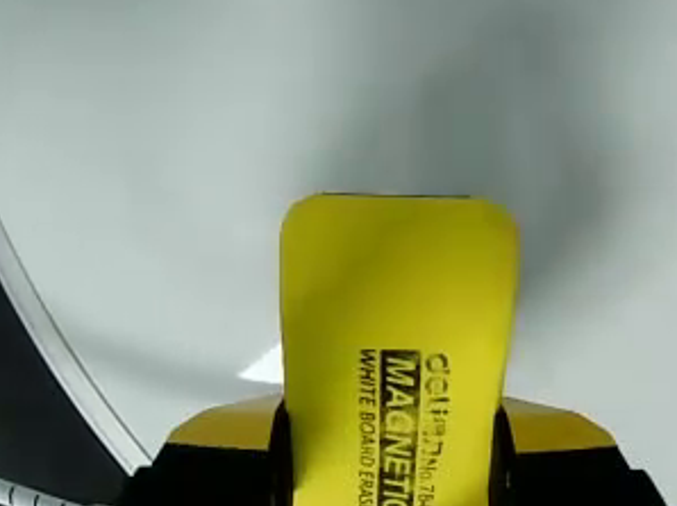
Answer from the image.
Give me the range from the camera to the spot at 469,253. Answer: The spot at 469,253 lies at roughly 8.9 centimetres from the camera.
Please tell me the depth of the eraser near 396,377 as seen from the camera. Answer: The distance from the camera to the eraser near 396,377 is 9.2 centimetres.
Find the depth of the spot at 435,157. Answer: Seen from the camera, the spot at 435,157 lies at a depth of 14.8 centimetres.
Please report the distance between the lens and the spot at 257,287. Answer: From where the picture was taken, the spot at 257,287 is about 16.0 centimetres away.
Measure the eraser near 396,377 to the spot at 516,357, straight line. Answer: The real-world distance between the eraser near 396,377 and the spot at 516,357 is approximately 8.1 centimetres.
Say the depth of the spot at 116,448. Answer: From the lens, the spot at 116,448 is about 17.9 centimetres away.
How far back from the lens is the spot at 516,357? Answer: The distance between the lens and the spot at 516,357 is 15.5 centimetres.
